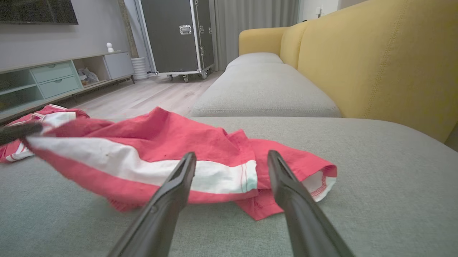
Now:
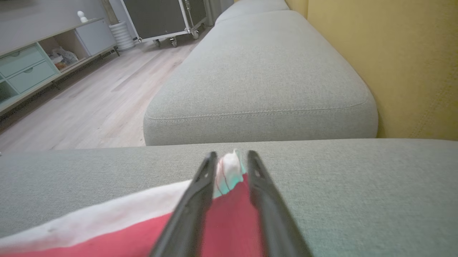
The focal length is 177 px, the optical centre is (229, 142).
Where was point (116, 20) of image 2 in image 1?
[137, 55]
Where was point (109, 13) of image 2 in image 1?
[132, 48]
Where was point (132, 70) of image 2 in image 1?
[148, 95]
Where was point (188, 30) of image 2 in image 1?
[199, 71]
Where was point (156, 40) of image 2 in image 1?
[170, 75]
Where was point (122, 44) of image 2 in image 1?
[138, 75]
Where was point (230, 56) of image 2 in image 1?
[249, 82]
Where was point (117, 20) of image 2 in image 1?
[137, 55]
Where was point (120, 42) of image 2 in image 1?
[136, 72]
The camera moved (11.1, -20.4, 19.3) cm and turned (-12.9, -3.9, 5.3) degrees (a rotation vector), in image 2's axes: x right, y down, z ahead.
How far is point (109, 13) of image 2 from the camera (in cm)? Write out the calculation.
In image 1: (132, 48)
Lens distortion: too large to triangulate
Estimated depth ≈ 250.1 cm
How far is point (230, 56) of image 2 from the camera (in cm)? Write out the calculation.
In image 1: (249, 82)
Lens distortion: small
Without the rotation = (249, 82) rotated by (12.9, 3.9, -5.3) degrees = (256, 30)
Shift in x = 256 − 230 = 26 px
Pixels from centre = 256 − 229 = 27 px
Depth = (focal length × move right − pixels from centre × move ahead) ÷ shift = (177 × 11.1 − 27 × 19.3) ÷ 26 = (1964.7 − 521.1) ÷ 26 = 1443.6 ÷ 26 = 55.5 cm
